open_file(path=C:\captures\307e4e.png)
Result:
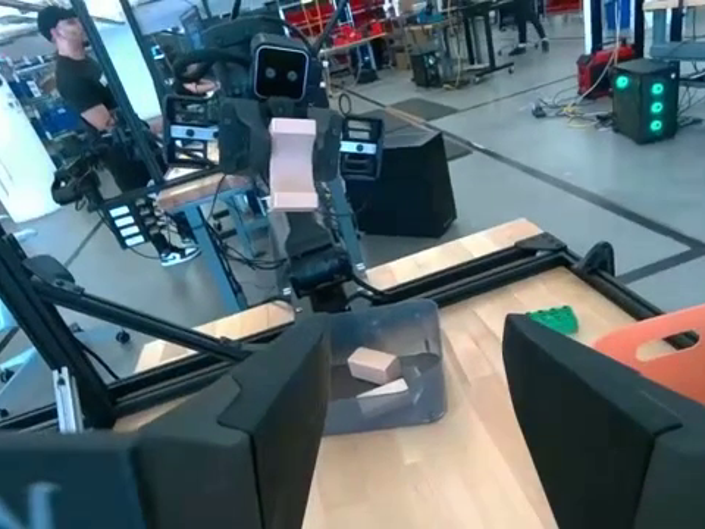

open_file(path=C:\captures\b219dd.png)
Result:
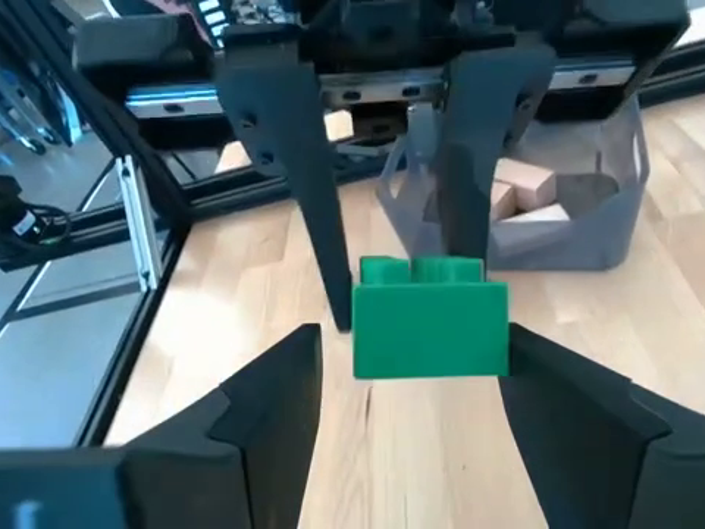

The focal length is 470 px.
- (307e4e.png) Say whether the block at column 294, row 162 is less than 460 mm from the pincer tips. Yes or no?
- yes
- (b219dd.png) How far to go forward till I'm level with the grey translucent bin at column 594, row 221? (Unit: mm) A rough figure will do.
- Approx. 220 mm.
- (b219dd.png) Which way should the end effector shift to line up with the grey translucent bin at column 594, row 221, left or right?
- It's right for the grey translucent bin at column 594, row 221.
